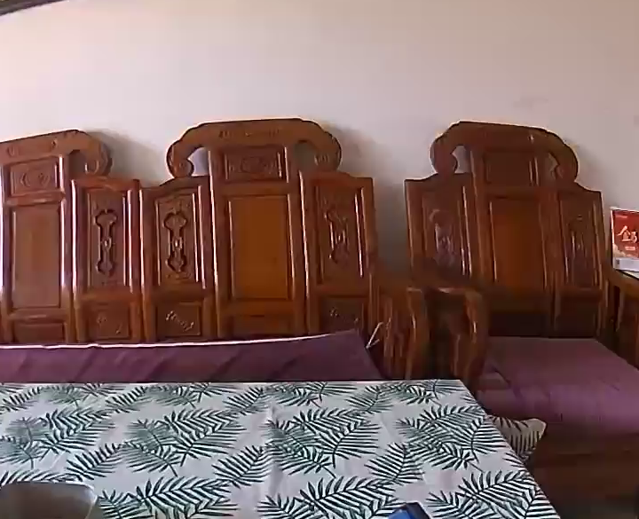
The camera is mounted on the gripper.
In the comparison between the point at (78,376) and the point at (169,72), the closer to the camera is the point at (78,376).
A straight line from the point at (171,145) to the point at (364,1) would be 2.6 feet long.
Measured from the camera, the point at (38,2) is 5.0 feet away.
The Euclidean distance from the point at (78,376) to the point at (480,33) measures 5.3 feet.
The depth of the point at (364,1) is 5.3 feet.
